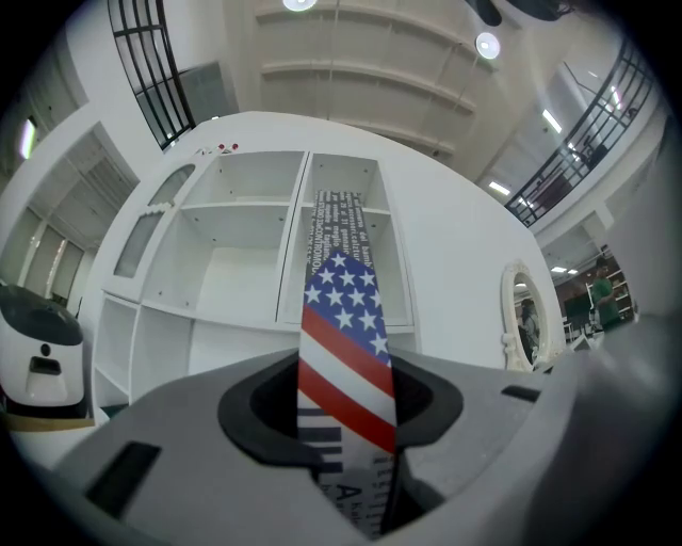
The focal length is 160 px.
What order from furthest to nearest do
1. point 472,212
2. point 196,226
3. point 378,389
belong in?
point 472,212 > point 196,226 > point 378,389

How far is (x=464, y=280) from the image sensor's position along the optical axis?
0.676 metres

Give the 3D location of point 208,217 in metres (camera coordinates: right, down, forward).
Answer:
(-0.437, -0.177, 0.426)

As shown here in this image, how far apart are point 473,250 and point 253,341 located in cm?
116.5

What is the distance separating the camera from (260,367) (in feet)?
0.235

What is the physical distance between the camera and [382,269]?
49.1 cm

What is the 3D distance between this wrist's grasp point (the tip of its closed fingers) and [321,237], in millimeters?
83

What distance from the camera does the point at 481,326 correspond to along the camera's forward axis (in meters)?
0.588

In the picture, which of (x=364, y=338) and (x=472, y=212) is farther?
(x=472, y=212)

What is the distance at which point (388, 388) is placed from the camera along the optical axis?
7.3cm

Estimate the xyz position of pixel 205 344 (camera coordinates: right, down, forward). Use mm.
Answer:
(-494, 270, 450)

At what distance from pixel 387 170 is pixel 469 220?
0.653 metres

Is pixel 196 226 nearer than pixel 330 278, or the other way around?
pixel 330 278

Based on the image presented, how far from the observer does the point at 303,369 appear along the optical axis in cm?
7.8

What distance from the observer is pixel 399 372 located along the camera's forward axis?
0.246 ft

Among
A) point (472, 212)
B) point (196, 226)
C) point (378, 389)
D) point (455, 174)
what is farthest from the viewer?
point (455, 174)

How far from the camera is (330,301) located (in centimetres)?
9.9

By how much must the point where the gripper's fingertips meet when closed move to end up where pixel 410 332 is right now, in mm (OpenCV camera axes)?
(138, 76, 200)

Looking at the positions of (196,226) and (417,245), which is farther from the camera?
(417,245)

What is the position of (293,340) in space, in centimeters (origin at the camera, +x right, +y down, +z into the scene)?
(-16.0, 23.6, 50.3)

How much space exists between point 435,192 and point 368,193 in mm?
606

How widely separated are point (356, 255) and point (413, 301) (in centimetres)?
28.3

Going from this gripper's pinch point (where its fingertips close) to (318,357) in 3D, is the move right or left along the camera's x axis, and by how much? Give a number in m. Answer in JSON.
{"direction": "left", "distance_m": 0.021}

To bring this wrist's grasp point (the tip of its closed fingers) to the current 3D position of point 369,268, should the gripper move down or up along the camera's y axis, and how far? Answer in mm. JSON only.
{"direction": "up", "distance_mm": 55}

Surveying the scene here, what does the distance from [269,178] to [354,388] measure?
814mm

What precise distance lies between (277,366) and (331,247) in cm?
8.5

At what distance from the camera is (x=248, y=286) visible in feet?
1.805
